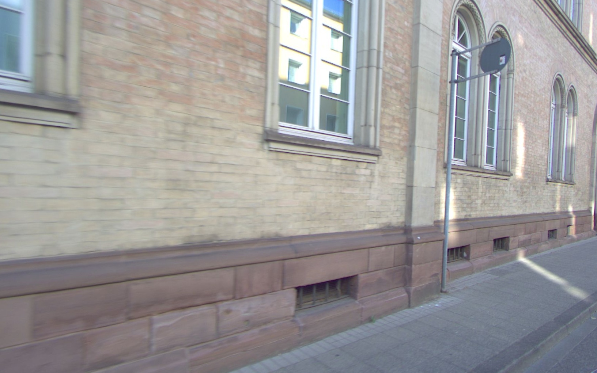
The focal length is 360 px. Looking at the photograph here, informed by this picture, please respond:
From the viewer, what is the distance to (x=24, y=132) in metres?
2.04

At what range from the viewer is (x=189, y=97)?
2648mm

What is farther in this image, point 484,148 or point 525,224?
point 525,224

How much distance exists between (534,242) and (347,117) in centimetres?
682

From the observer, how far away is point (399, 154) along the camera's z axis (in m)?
4.34

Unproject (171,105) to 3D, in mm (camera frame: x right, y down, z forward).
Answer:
(-884, -543, 2574)

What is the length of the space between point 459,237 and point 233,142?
4.47m

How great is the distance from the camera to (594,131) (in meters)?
12.3

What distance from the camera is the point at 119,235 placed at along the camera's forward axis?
2.35m

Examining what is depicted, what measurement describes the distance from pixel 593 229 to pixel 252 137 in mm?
13989

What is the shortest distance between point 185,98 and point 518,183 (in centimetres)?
749

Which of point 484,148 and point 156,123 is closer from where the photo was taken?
point 156,123

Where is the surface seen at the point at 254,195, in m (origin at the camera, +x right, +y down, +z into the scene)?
(-0.36, 0.07, 3.03)

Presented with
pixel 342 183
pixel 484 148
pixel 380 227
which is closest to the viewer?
pixel 342 183

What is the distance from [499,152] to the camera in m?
7.46

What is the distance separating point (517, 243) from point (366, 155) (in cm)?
562

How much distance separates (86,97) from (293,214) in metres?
1.78

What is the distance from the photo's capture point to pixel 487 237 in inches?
257

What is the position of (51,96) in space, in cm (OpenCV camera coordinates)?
(-138, -48, 209)

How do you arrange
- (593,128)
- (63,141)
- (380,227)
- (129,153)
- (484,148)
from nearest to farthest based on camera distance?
1. (63,141)
2. (129,153)
3. (380,227)
4. (484,148)
5. (593,128)

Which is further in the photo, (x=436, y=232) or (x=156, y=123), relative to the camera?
(x=436, y=232)

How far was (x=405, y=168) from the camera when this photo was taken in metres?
4.42

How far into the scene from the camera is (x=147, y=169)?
2485mm
